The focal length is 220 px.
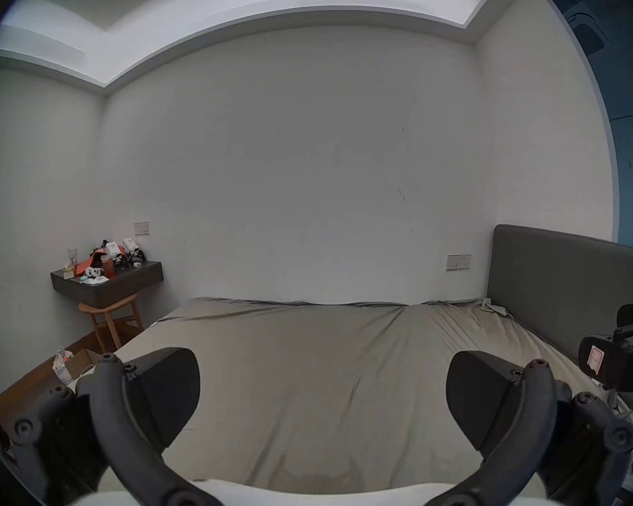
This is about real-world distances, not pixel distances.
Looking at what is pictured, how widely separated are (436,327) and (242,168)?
1.343m

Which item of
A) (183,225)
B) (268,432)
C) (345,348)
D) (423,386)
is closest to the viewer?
(268,432)

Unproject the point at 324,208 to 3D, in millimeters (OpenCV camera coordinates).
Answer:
(45, -244, 1188)

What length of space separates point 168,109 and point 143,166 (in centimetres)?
44.6

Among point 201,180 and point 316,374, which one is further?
point 201,180

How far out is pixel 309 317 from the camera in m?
1.136

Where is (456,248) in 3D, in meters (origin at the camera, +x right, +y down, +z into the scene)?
(0.837, -0.022, 1.164)

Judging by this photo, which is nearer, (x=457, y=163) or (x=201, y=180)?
(x=457, y=163)

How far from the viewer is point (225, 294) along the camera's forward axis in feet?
4.422

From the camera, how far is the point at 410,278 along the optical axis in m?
1.225

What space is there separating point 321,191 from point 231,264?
0.692 metres

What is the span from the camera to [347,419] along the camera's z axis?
503mm

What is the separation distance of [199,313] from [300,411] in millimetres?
859

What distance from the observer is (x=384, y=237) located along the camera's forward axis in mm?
1192

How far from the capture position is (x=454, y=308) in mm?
1113

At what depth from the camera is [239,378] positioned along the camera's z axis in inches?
26.32

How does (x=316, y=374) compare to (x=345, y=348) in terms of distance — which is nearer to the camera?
(x=316, y=374)

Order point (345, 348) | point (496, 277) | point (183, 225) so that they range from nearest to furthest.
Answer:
1. point (345, 348)
2. point (496, 277)
3. point (183, 225)

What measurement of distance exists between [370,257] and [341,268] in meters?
0.176

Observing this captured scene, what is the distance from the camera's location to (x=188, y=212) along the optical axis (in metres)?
1.259

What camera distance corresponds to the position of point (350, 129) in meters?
1.089

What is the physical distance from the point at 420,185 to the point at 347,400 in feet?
3.607

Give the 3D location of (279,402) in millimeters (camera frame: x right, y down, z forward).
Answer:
(-115, 452, 571)
